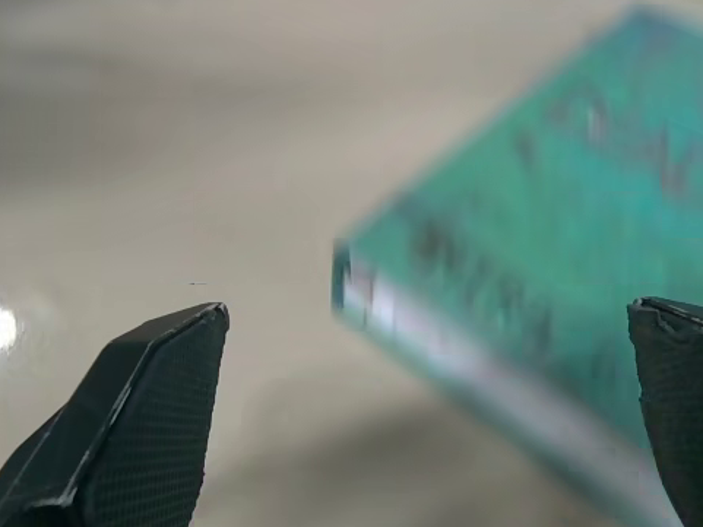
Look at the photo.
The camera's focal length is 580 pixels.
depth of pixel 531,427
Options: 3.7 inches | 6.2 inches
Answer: 6.2 inches
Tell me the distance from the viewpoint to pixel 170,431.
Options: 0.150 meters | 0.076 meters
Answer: 0.076 meters
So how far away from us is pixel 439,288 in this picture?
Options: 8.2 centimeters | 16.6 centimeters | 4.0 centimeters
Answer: 16.6 centimeters
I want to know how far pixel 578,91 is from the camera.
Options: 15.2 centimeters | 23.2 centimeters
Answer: 23.2 centimeters
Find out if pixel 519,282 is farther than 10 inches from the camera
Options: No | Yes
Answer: No
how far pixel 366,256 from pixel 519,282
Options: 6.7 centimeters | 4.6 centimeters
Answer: 4.6 centimeters
